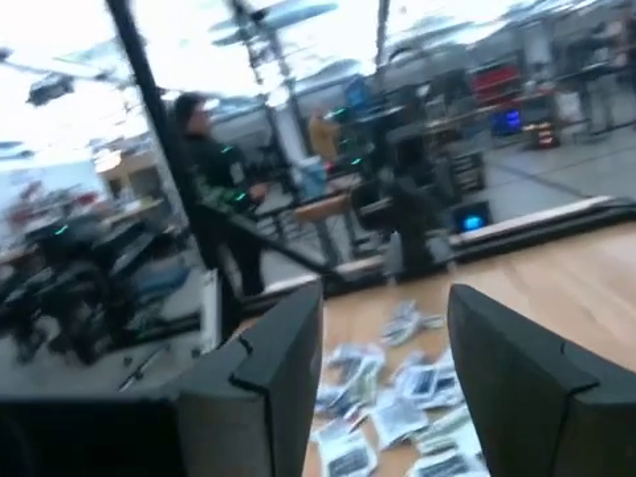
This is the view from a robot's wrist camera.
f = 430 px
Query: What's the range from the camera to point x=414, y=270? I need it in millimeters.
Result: 723
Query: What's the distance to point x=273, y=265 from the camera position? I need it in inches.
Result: 34.9
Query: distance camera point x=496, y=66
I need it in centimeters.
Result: 362.5
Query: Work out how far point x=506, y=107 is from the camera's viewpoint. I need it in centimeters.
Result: 370.3
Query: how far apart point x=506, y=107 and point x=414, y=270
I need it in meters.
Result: 3.557
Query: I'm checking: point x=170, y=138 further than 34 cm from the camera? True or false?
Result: True
